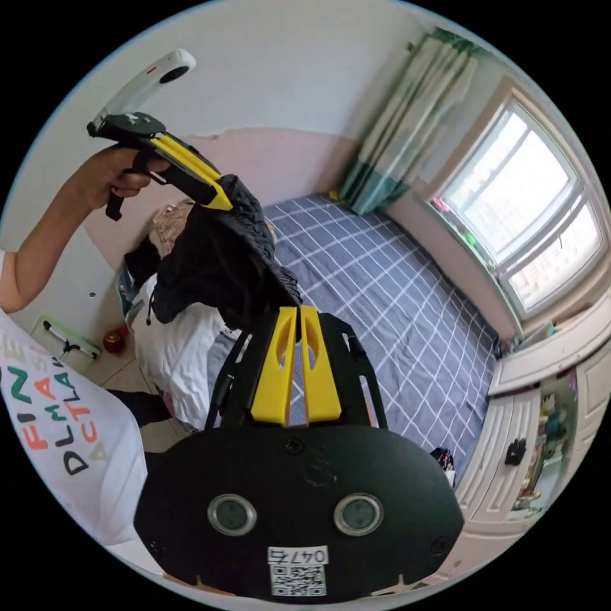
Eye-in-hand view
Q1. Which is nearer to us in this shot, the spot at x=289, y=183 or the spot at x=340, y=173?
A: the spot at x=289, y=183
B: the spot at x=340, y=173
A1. A: the spot at x=289, y=183

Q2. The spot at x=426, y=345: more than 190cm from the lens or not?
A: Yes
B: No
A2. B: No

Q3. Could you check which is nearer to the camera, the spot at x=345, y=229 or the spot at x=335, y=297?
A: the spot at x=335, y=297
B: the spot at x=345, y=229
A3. A: the spot at x=335, y=297

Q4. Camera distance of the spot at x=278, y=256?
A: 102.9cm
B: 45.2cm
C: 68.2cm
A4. A: 102.9cm

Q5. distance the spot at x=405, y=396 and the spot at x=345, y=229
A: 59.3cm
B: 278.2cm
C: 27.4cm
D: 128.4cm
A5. D: 128.4cm

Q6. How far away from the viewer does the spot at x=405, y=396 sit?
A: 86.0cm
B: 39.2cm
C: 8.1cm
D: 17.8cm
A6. A: 86.0cm

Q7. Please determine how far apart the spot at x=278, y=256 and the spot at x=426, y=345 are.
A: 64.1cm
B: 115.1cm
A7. B: 115.1cm

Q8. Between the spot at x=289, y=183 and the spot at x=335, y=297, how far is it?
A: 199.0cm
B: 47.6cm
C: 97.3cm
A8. C: 97.3cm

